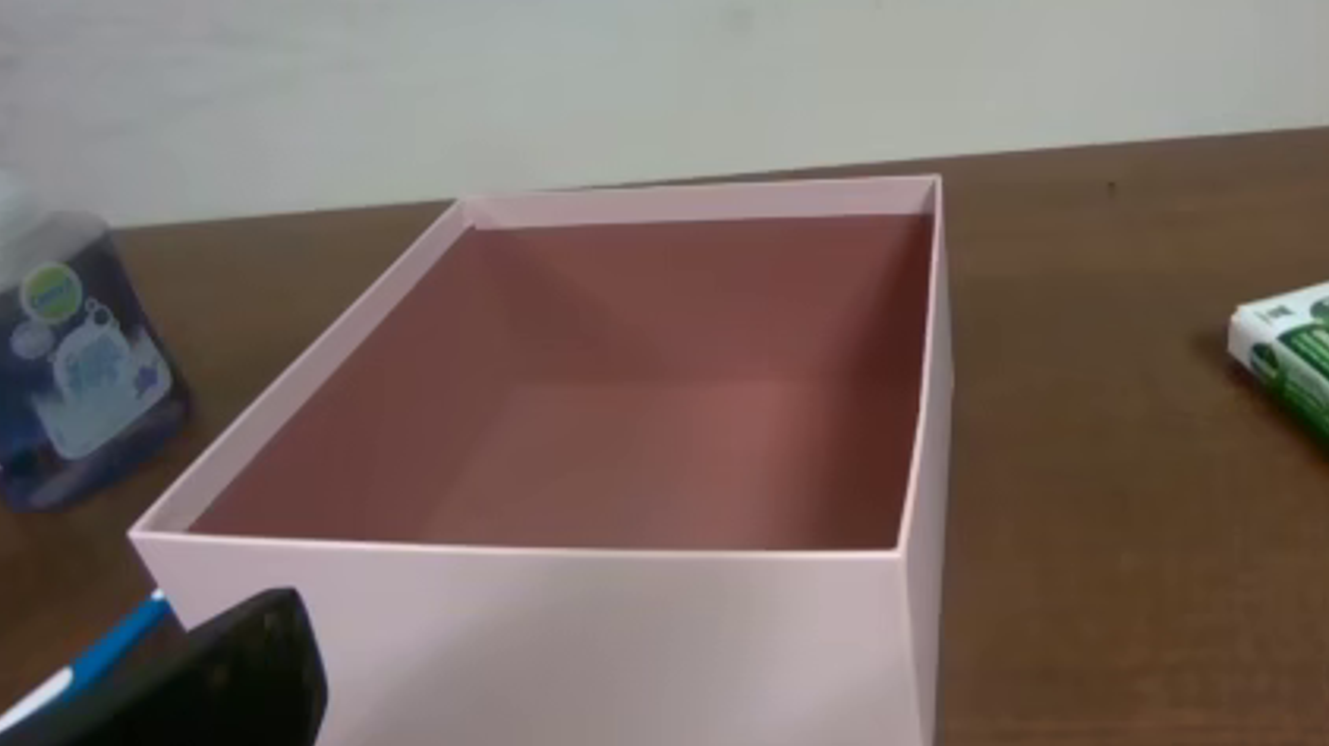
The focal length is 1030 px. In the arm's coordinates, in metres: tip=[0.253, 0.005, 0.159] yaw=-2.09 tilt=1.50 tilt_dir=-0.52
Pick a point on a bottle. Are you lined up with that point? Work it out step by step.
Bottle: pixel (11, 306)
Where the gripper would land, going straight down: below the image
Error right in the image ≈ -0.323 m
Error up in the image ≈ 0.269 m
Image right, in the arm's axes = (cos(yaw), sin(yaw)) = (cos(-2.09), sin(-2.09)) = (-0.496, -0.868)
Image up, in the arm's axes = (-sin(yaw), cos(yaw)) = (0.868, -0.496)
Move = error right · image right + error up · image up = -0.323 · (-0.496, -0.868) + 0.269 · (0.868, -0.496) = (0.394, 0.147) m
Target = tip + move = (0.253, 0.005) + (0.394, 0.147) = (0.647, 0.152) m
Length of the move = √(0.394² + 0.147²) = 0.421 m
Lined up (within 0.02 m)? 0.421 ≥ 0.02, so no
